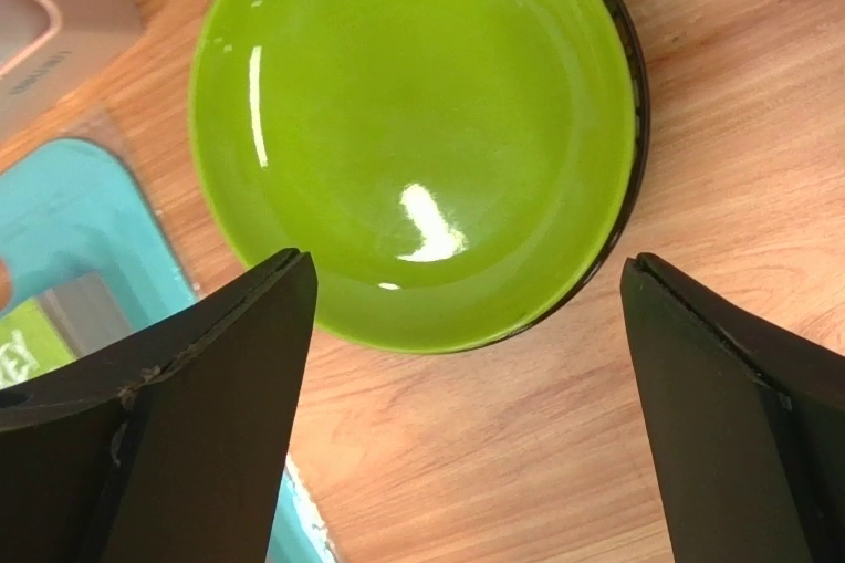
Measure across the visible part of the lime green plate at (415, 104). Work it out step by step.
Real span ~ 15.2 cm
Opposite edges: (190, 110), (648, 110)
Span in the image = 648 - 190 = 458 px
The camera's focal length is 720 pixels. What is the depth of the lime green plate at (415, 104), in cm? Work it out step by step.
Distance = focal length * real span / span in the image = 720 * 15.2 / 458 = 23.9 cm
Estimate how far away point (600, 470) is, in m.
0.254
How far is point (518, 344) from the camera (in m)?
0.255
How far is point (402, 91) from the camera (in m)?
0.241
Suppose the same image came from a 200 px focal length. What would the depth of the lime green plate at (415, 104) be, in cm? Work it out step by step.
Distance = focal length * real span / span in the image = 200 * 15.2 / 458 = 6.6 cm
